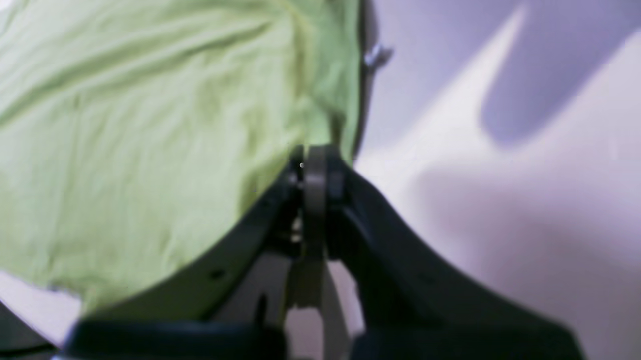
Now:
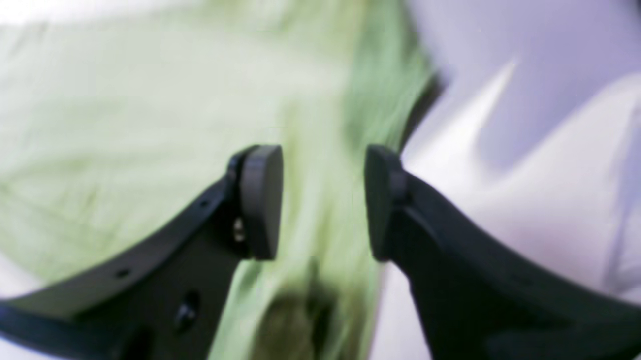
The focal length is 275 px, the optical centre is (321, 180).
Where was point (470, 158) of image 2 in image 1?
[477, 137]
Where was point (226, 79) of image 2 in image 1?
[188, 73]
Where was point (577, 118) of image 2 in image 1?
[622, 67]
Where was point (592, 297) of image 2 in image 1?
on the gripper
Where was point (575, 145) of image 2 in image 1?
[621, 105]
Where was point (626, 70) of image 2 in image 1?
out of view
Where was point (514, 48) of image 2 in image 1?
out of view
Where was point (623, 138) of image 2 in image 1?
out of view
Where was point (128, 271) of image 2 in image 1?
on the gripper
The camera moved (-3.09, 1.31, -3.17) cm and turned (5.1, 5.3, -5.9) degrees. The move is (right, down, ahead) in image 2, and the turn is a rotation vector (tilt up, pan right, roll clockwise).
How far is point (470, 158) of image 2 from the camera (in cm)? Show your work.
Match in image 1: (477, 137)
Lens distortion: small
Corrected for the turn = (477, 137) rotated by (-5.1, -5.3, 5.9) degrees = (446, 177)
Shift in x = 446 - 470 = -24 px
Pixels from centre = 446 - 321 = 125 px
Depth = (focal length * move right - pixels from centre * move ahead) / shift = (275 * (-3.09) - 125 * (-3.17)) / (-24) = (-849.75 - (-396.25)) / (-24) = -453.5 / (-24) = 18.9 cm
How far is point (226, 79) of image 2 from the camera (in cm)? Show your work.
Match in image 1: (188, 73)
Lens distortion: small
Corrected for the turn = (188, 73) rotated by (-5.1, -5.3, 5.9) degrees = (171, 81)
Shift in x = 171 - 226 = -55 px
Pixels from centre = 171 - 321 = -150 px
Depth = (focal length * move right - pixels from centre * move ahead) / shift = (275 * (-3.09) - (-150) * (-3.17)) / (-55) = (-849.75 - 475.5) / (-55) = -1325.25 / (-55) = 24.1 cm
